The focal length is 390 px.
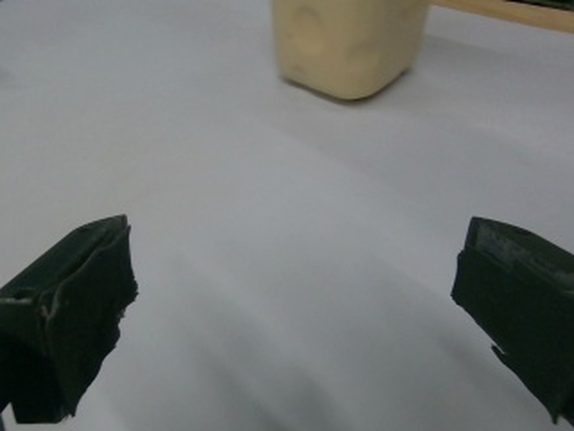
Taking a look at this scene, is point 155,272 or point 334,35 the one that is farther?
point 334,35

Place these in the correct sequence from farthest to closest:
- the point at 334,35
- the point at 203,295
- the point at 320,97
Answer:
1. the point at 320,97
2. the point at 334,35
3. the point at 203,295

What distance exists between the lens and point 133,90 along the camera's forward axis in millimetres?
294

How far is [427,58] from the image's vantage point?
1.002 feet

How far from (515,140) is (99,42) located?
0.36m

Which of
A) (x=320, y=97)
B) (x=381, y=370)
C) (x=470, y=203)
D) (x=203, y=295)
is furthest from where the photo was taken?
(x=320, y=97)

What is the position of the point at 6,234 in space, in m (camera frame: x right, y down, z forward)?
(-0.154, 0.010, 0.199)

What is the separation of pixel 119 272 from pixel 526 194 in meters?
0.20

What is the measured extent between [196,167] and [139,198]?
1.51 inches

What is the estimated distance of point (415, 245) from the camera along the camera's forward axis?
0.19 meters

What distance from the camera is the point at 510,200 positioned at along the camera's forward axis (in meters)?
0.20

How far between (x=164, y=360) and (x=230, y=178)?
0.351 feet

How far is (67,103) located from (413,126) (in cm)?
25.3

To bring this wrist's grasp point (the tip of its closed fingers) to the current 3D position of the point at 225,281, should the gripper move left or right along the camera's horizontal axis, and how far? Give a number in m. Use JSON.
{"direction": "left", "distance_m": 0.028}

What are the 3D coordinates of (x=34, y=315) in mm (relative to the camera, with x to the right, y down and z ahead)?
(-39, 15, 56)

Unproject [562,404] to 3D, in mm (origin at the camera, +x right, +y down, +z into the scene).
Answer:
(46, 32, 70)

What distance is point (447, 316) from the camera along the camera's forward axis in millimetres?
163

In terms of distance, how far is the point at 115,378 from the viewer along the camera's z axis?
148 mm

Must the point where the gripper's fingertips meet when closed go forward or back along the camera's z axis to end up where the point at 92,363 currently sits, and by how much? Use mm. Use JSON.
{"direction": "back", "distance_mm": 42}

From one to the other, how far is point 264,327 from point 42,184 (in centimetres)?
16.8

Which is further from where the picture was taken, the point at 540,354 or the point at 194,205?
the point at 194,205

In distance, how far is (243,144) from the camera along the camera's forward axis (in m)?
0.24

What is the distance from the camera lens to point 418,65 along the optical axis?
29.8 cm

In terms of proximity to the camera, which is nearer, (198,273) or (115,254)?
(115,254)

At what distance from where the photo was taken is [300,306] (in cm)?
16.7

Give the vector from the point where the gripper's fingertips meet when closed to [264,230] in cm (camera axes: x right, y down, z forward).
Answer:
(-1.1, -0.1, 8.3)

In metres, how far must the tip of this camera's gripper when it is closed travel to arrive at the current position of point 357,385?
0.07
